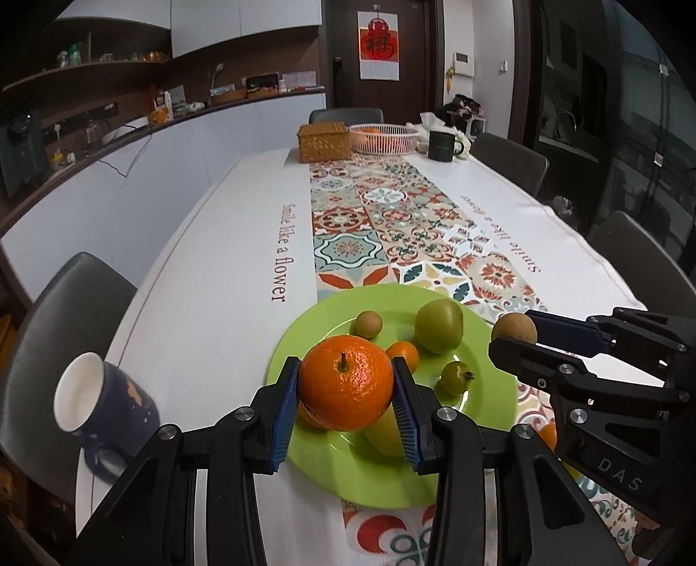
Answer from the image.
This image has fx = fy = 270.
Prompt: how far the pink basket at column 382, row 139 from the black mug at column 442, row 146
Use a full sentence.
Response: The Euclidean distance from the pink basket at column 382, row 139 to the black mug at column 442, row 146 measures 19.4 centimetres.

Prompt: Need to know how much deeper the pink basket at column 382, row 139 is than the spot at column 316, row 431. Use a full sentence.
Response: Subtracting the depth of the spot at column 316, row 431 from that of the pink basket at column 382, row 139 gives 56.5 centimetres.

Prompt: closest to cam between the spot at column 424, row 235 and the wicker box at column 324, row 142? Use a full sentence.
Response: Looking at the spot at column 424, row 235 and the wicker box at column 324, row 142, what sits nearer the lens is the spot at column 424, row 235.

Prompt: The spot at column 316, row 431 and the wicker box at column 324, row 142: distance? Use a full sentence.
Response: A string stretched from the spot at column 316, row 431 to the wicker box at column 324, row 142 would measure 76.4 centimetres.

